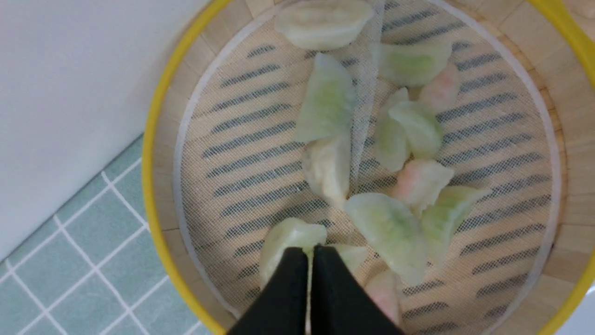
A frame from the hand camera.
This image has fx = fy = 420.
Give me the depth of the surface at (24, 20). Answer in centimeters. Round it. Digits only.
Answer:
16
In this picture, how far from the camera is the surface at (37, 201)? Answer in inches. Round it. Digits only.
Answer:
11
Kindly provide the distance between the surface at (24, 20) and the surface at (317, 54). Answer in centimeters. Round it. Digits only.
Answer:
16
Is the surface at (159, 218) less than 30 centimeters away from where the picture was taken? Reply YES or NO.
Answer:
YES
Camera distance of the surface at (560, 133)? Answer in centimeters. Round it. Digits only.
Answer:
26
